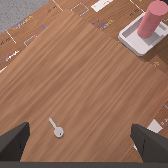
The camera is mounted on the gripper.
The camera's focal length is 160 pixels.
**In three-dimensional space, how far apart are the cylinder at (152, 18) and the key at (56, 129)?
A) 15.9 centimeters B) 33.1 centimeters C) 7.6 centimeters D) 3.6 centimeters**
B

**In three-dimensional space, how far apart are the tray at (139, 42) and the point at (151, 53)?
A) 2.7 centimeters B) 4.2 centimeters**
B

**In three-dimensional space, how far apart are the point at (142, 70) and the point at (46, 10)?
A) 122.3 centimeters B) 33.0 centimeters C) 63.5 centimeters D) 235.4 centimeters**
B

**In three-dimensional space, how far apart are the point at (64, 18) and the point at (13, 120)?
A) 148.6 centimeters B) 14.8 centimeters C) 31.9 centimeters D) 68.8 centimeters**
C

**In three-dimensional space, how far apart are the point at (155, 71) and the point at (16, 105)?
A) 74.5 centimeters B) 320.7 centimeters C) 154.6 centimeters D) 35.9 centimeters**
D

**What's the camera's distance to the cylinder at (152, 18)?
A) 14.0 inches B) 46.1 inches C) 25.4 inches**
A

